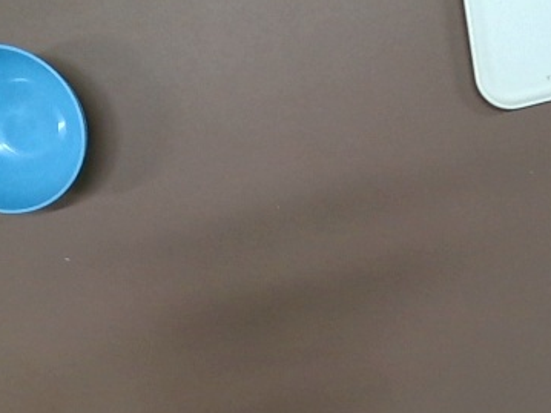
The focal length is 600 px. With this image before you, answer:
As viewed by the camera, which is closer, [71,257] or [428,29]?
[428,29]

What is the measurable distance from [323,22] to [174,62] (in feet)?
0.43

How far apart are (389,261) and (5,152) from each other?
1.187ft

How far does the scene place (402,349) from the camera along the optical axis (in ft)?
1.90

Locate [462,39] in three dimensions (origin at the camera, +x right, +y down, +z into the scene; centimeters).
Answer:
(16.2, -14.3, 52.4)

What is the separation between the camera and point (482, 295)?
1.863 ft

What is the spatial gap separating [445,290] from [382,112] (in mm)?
181

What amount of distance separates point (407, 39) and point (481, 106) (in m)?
0.09

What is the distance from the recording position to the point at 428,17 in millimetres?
521

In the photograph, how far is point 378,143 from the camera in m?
0.54

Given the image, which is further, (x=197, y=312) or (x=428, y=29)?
(x=197, y=312)

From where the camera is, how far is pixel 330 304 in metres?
0.57

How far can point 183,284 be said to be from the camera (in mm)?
565

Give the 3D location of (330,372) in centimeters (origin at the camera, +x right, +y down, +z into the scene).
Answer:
(5.5, 16.6, 58.2)

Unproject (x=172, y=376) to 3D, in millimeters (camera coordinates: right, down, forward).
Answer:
(-103, 170, 583)

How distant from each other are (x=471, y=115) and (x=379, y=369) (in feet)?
0.84

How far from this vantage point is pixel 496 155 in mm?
543

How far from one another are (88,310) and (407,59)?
376mm

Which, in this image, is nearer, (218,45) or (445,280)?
(218,45)

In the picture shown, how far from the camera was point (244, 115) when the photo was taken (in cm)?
53.6

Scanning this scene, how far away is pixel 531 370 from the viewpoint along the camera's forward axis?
0.58 meters
